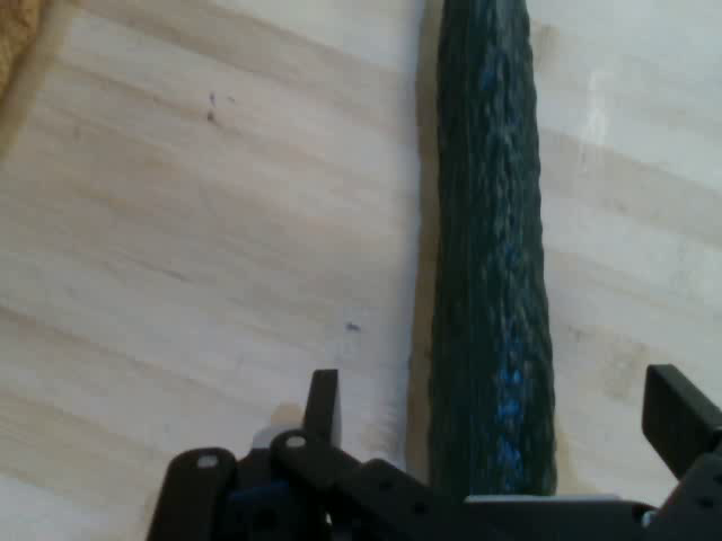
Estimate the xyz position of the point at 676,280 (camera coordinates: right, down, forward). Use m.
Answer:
(0.119, 0.004, 0.261)

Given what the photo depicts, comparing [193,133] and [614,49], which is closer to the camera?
[193,133]

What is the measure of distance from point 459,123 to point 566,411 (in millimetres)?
109

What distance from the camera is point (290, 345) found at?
0.793 ft

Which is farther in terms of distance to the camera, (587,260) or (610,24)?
(610,24)

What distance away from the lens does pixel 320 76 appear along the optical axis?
0.895 feet

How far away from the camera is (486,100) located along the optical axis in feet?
0.77

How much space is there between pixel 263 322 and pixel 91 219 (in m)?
0.07

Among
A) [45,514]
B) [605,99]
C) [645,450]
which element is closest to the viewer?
[45,514]

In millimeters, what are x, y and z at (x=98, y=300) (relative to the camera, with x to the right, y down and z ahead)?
(-92, 11, 240)

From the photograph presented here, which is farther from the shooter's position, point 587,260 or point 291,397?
point 587,260

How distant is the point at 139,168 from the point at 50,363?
0.251 feet

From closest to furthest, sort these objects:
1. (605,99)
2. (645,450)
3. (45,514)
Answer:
(45,514), (645,450), (605,99)

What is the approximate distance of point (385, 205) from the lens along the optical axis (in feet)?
0.85

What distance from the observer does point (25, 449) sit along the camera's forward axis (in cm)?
22.5

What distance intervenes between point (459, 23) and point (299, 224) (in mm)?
93

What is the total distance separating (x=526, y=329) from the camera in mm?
205

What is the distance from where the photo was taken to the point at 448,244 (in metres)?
0.23

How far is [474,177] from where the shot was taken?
0.23 meters

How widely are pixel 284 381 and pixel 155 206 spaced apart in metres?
0.08

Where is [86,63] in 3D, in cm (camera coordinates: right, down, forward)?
(-10.6, -8.0, 26.5)

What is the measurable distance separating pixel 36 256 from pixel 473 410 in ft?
0.52

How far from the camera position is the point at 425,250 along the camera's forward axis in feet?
0.84
